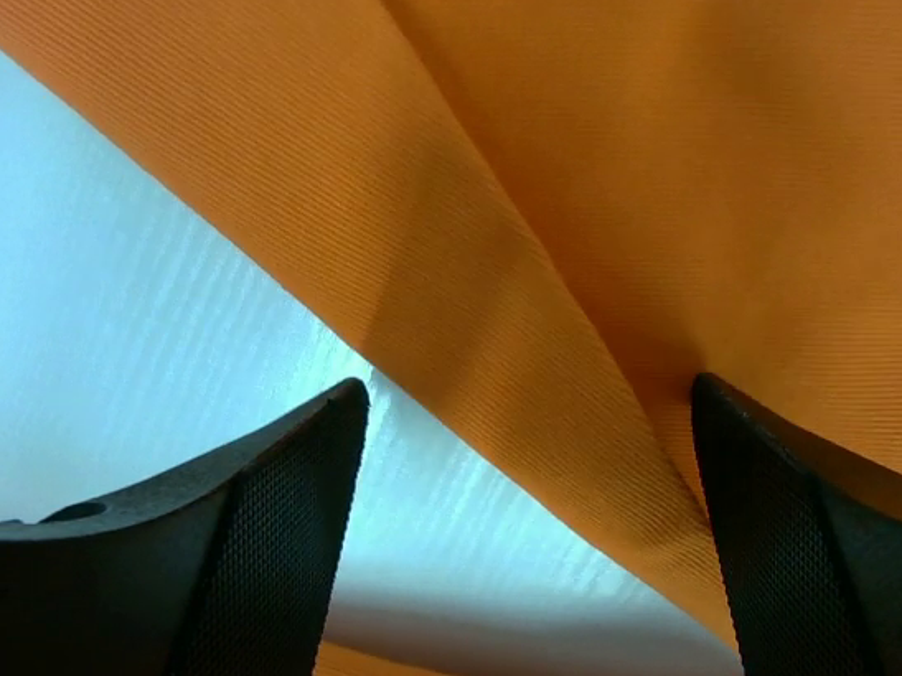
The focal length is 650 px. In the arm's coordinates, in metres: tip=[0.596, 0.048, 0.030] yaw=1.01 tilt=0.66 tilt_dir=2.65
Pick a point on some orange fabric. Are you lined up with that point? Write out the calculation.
Orange fabric: pixel (655, 109)
Where the gripper would land if lowered straight down: (523, 390)
Gap right in the picture ~ 0.027 m
Gap up in the picture ~ 0.062 m
Picture right, in the arm's axes = (cos(yaw), sin(yaw)) = (cos(1.01), sin(1.01)) = (0.532, 0.847)
Picture up, in the arm's axes = (-sin(yaw), cos(yaw)) = (-0.847, 0.532)
Move = gap right * picture right + gap up * picture up = 0.027 * (0.532, 0.847) + 0.062 * (-0.847, 0.532) = (-0.038, 0.056) m
New position = tip + move = (0.596, 0.048) + (-0.038, 0.056) = (0.558, 0.104) m
Distance to move = sqrt((-0.038)**2 + 0.056**2) = 0.068 m
Lined up (within 0.02 m)? 0.068 >= 0.02, so no
